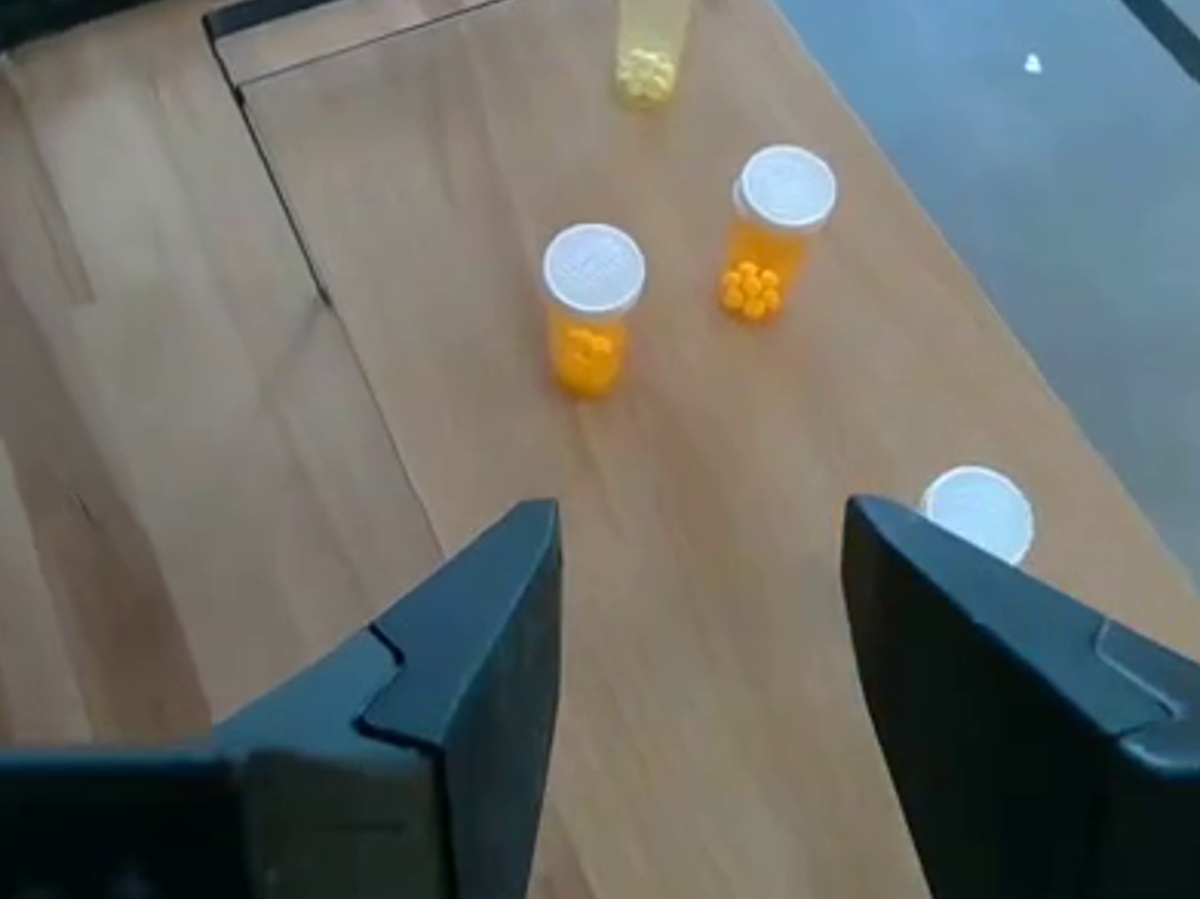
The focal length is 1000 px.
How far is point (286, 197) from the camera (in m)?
0.331
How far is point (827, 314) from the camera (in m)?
0.325
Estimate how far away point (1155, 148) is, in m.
1.624
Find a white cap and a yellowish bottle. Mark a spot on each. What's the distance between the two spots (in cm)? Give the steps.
White cap: at (977, 504), depth ≈ 23.6 cm
Yellowish bottle: at (784, 185), depth ≈ 27.1 cm
Difference across the image ≈ 9.2 cm
Depth difference = 27.1 − 23.6 = 3.5 cm
Total distance = √(difference across the image² + depth difference²) = √(9.2² + 3.5²) = 9.8 cm
